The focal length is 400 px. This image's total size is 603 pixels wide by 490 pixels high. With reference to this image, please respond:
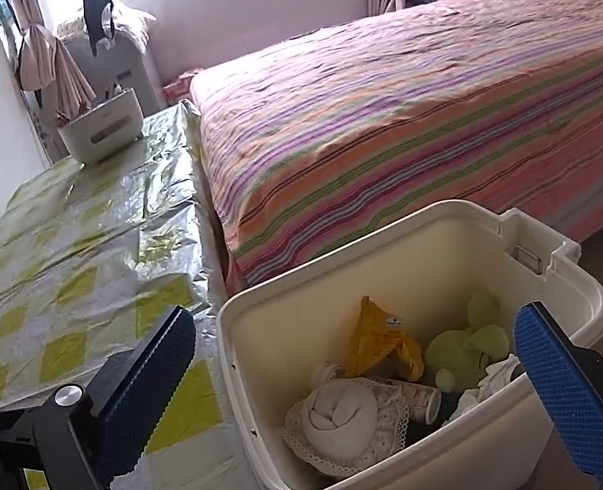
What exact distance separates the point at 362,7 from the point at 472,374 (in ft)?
10.037

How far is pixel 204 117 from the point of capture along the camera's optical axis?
0.908 meters

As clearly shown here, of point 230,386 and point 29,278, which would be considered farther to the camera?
point 29,278

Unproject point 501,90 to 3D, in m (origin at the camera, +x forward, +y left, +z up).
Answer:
(0.484, -0.276, 0.213)

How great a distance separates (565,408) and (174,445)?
0.201 m

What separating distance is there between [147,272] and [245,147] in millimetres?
271

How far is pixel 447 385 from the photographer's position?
25.9cm

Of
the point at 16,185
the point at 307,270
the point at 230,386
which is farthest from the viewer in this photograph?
the point at 16,185

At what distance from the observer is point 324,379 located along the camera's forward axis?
0.299m

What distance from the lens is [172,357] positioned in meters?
0.101

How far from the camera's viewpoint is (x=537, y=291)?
0.780 feet

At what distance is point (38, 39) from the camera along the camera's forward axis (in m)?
1.391

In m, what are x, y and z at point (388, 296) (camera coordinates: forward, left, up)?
(0.306, -0.066, -0.040)

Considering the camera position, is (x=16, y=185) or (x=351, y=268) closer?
(x=351, y=268)

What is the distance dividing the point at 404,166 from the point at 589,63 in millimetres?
423

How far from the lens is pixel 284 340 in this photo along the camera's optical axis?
11.66 inches

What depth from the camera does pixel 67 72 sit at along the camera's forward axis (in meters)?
1.575

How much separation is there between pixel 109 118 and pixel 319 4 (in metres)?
2.369

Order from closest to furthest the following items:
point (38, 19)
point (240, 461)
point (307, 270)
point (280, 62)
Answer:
point (240, 461) < point (307, 270) < point (280, 62) < point (38, 19)

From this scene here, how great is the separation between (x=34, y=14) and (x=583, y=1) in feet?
7.616

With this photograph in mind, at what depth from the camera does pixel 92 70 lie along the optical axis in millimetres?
1829

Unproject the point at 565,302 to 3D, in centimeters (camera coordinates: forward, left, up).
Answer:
(20.9, -16.0, -4.0)

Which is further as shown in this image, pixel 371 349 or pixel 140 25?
pixel 140 25
